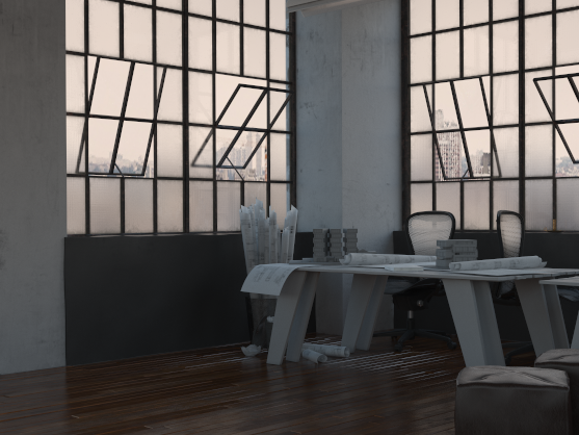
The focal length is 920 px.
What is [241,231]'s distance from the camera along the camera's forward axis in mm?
7969

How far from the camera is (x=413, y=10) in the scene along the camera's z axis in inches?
335

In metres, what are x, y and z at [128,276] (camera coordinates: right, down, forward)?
(-1.19, 0.43, 6.87)

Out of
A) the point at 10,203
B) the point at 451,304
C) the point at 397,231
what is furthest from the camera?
the point at 397,231

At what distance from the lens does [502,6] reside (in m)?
7.82

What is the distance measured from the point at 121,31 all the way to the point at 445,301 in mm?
3560

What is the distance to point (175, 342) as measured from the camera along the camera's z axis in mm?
7158

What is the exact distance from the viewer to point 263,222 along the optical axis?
24.5 ft

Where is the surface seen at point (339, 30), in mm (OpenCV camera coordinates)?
(437, -1626, 8028)

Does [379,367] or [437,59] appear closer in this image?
[379,367]

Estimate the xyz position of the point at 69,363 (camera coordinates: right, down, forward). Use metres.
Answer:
(-1.54, 1.02, 6.52)

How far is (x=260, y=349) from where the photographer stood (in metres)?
6.90

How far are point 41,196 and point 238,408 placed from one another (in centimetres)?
230

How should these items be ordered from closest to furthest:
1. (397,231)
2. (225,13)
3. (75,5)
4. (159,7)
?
(75,5) < (159,7) < (225,13) < (397,231)

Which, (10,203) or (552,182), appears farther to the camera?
(552,182)

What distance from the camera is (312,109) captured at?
8.27 meters

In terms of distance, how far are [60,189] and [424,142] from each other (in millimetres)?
3466

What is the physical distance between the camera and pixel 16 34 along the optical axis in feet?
20.6

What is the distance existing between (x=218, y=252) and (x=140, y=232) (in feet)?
2.12

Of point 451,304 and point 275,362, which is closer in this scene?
point 451,304

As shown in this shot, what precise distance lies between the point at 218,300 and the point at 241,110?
1.62 meters

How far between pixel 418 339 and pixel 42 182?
10.9 ft

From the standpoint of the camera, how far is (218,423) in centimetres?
469
